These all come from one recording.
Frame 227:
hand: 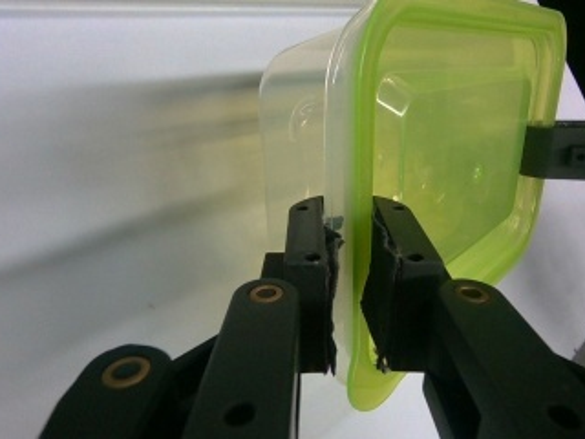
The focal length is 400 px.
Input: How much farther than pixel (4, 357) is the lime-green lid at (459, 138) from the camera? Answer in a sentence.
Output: From the camera, the lime-green lid at (459, 138) is more distant than pixel (4, 357) by 5.8 cm.
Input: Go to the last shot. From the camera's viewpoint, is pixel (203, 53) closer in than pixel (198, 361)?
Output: no
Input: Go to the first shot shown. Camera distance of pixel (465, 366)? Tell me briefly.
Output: Pixel (465, 366) lies at roughly 5.8 cm from the camera.
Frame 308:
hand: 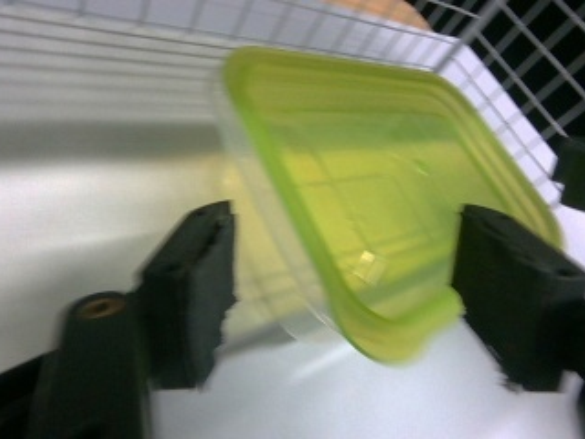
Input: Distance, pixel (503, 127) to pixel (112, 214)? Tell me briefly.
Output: The distance of pixel (503, 127) from pixel (112, 214) is about 37.4 cm.
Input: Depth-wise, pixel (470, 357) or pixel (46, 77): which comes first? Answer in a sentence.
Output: In the comparison between pixel (470, 357) and pixel (46, 77), the closer to the camera is pixel (46, 77).
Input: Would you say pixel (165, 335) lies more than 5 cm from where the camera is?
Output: yes
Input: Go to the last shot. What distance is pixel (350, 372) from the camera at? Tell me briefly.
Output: The depth at pixel (350, 372) is 16.4 cm.
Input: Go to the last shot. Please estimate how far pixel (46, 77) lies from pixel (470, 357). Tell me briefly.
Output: Between pixel (46, 77) and pixel (470, 357), the distance is 23.0 cm.
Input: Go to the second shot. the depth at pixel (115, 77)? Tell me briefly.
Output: The camera is separated from pixel (115, 77) by 16.9 cm.
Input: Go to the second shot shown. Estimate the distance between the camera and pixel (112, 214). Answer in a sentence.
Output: The estimated depth of pixel (112, 214) from the camera is 13.6 cm.
